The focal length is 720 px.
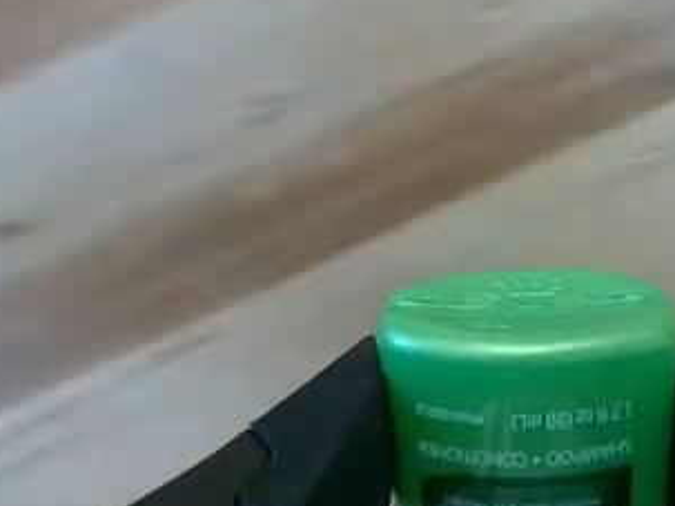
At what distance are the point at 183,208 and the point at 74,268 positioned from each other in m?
0.02

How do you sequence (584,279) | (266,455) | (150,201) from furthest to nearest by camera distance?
(150,201) > (584,279) > (266,455)

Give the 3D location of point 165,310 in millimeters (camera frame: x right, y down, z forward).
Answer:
(-27, 9, 124)

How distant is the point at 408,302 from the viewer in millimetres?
94

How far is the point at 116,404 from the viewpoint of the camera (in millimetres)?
129

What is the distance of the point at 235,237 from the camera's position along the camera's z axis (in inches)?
4.71

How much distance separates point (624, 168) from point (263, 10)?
0.201 feet

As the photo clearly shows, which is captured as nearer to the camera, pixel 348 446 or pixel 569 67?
pixel 348 446

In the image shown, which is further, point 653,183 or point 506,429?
point 653,183

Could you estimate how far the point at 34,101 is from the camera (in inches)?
4.60

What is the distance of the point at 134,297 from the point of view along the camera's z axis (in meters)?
0.12

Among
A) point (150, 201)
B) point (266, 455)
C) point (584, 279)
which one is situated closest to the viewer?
point (266, 455)

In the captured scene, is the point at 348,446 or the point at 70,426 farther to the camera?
the point at 70,426

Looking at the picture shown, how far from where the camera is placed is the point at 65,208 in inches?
4.76

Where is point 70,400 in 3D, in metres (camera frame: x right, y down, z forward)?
(-0.044, 0.025, 0.129)

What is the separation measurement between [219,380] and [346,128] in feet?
0.16

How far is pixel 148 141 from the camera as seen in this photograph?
11.7cm

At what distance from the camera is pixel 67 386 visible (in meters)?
0.13

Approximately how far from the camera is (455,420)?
0.08m

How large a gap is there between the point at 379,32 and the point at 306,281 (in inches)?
1.62

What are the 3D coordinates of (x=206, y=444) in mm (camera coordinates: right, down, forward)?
(-22, 33, 129)
